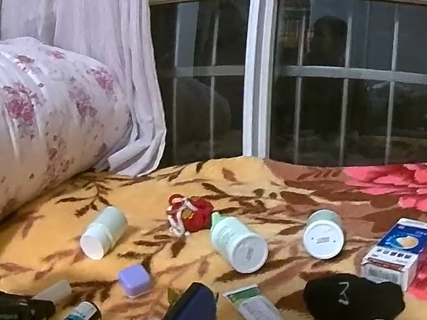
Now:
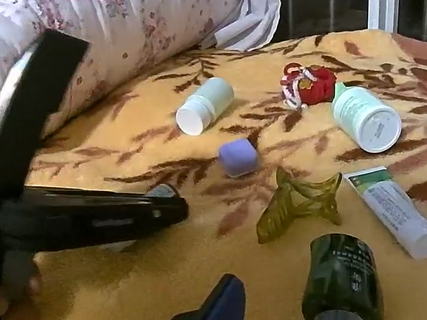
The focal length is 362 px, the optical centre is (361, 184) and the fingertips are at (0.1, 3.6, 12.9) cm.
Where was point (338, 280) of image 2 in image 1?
out of view
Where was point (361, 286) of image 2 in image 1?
out of view
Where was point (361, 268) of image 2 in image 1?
out of view
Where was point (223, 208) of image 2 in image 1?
out of view
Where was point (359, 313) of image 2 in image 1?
out of view
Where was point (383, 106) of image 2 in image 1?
[251, 234]
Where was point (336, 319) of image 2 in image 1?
out of view
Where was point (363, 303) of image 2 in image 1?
out of view
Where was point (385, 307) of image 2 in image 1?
out of view
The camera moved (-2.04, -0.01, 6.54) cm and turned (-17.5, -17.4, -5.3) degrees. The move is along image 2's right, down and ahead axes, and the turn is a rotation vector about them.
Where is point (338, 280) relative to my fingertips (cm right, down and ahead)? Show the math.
Match in image 1: out of view, so can't triangulate
Depth ≈ 15.0 cm
Right of the camera = (x - centre x) · depth / focal length = (338 - 361) · 15.0 / 362 = -1.0 cm
Down from the camera = (y - centre y) · depth / focal length = (280 - 184) · 15.0 / 362 = 4.0 cm
Offset = (right, down, depth) - fingertips = (-1.0, 4.0, 15.0) - (0.1, 3.6, 12.9) = (-1.1, 0.4, 2.1) cm
If I closed now, would that point be between the fingertips? no
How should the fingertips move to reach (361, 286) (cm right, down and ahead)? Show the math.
Match in image 1: out of view, so can't triangulate
Depth ≈ 15.1 cm
Right of the camera = (x - centre x) · depth / focal length = (361 - 361) · 15.1 / 362 = 0.0 cm
Down from the camera = (y - centre y) · depth / focal length = (286 - 184) · 15.1 / 362 = 4.3 cm
Offset = (right, down, depth) - fingertips = (0.0, 4.3, 15.1) - (0.1, 3.6, 12.9) = (-0.1, 0.7, 2.2) cm
If I closed now, would that point be between the fingertips? no
